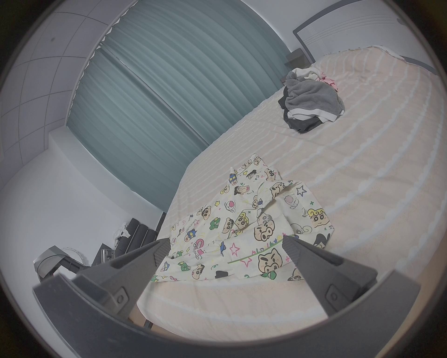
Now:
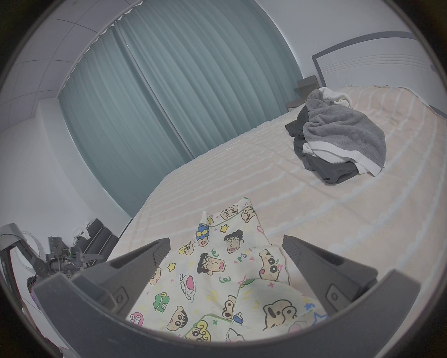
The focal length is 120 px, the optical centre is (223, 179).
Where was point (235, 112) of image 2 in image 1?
[236, 97]
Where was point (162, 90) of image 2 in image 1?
[167, 93]
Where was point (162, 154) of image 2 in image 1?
[180, 148]
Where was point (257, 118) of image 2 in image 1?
[256, 98]
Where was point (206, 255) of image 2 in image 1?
[238, 186]
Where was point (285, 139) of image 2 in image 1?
[278, 112]
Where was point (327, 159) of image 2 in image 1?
[300, 118]
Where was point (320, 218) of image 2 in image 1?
[296, 150]
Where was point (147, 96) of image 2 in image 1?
[155, 101]
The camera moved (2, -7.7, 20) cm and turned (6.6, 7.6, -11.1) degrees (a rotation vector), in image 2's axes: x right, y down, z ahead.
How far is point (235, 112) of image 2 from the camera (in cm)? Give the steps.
In image 1: (236, 97)
Lens distortion: too large to triangulate
Depth by eye ≈ 122.4 cm
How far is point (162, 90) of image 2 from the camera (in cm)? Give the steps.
In image 1: (167, 93)
Lens distortion: too large to triangulate
Depth by eye ≈ 104.3 cm
